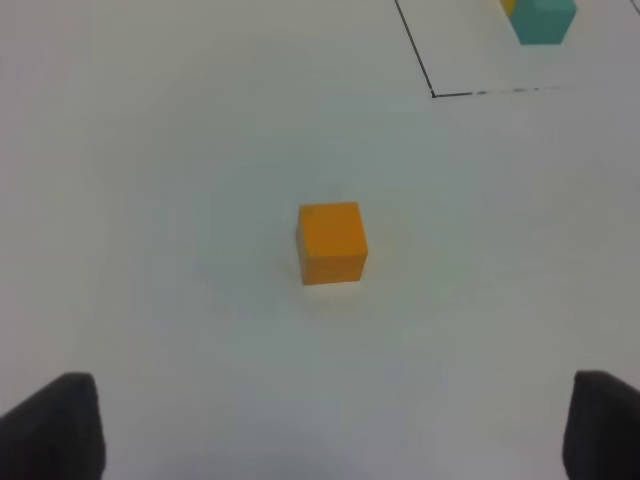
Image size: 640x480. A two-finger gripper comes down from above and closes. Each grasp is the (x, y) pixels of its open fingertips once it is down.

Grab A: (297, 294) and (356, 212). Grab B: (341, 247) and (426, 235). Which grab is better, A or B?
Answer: A

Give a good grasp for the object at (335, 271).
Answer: [[285, 256], [374, 247]]

